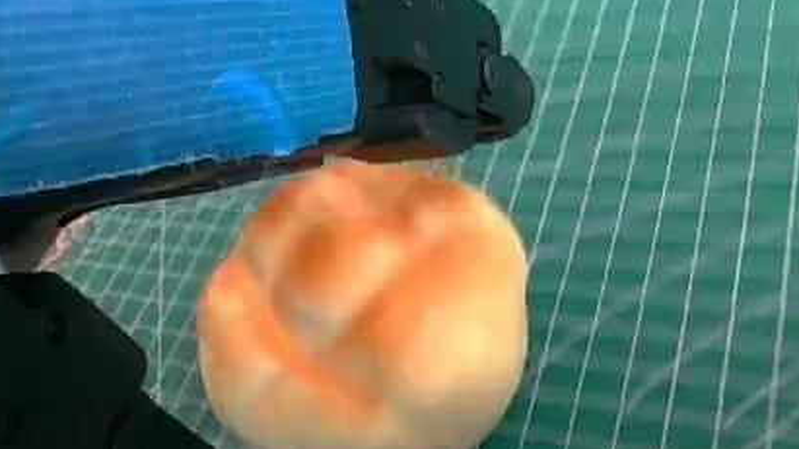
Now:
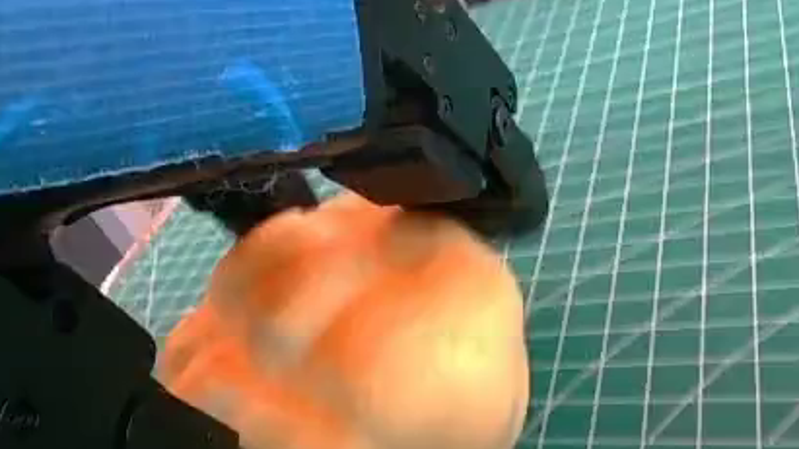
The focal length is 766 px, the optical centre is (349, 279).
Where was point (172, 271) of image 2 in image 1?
hidden
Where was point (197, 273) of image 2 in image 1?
hidden
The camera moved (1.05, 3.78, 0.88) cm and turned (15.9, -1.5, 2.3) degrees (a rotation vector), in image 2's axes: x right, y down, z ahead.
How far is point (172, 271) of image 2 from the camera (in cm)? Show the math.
Match in image 1: hidden, so can't triangulate
Estimated depth ≈ 27.3 cm
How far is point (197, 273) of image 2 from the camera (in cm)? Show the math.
Match in image 1: hidden, so can't triangulate
Estimated depth ≈ 26.3 cm
